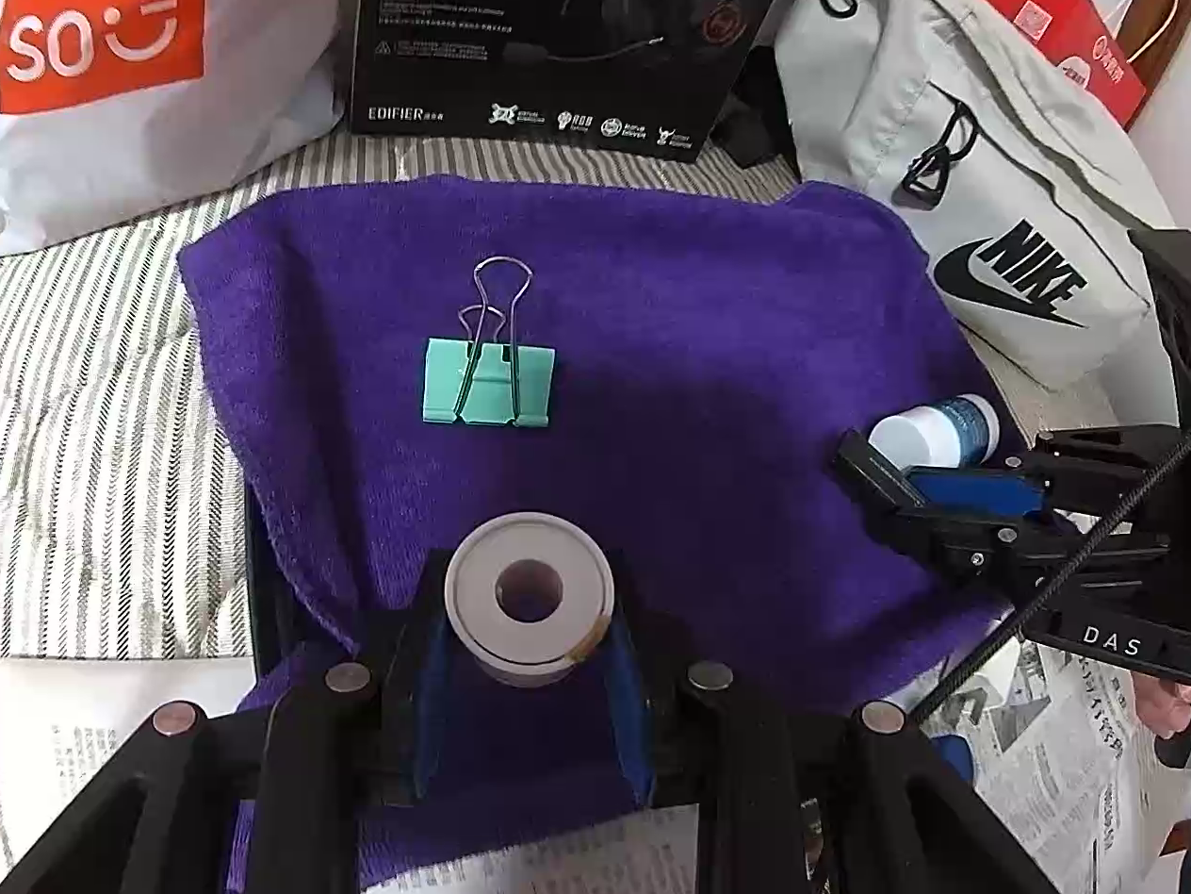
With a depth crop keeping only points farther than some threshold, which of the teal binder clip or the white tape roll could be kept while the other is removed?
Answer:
the teal binder clip
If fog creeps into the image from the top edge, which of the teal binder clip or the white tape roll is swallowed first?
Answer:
the teal binder clip
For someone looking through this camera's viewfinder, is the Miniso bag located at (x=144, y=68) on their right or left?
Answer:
left
